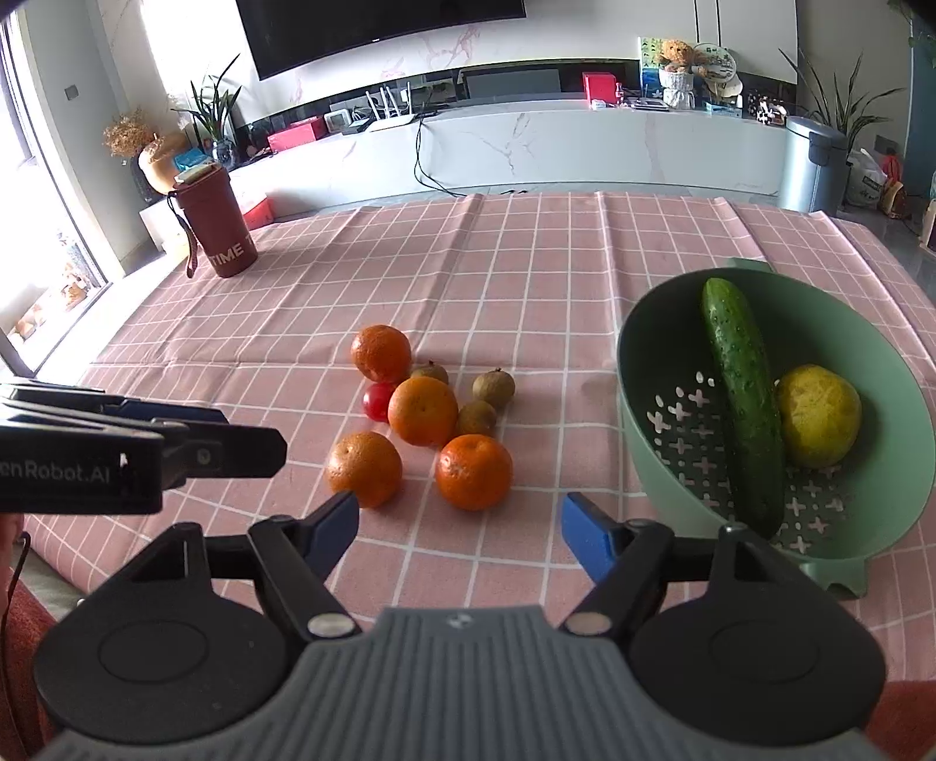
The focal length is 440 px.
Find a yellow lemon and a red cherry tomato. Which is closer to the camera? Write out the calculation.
Yellow lemon: pixel (819, 416), depth ≈ 18.3 cm
Red cherry tomato: pixel (378, 403), depth ≈ 29.9 cm
Comparison: 18.3 < 29.9
Answer: yellow lemon
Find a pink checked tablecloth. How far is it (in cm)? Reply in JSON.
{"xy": [527, 281], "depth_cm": 40.1}
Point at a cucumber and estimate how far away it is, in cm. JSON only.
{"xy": [743, 398], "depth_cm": 20.4}
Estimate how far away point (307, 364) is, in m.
0.376
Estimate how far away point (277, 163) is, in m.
1.670
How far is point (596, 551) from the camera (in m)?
0.101
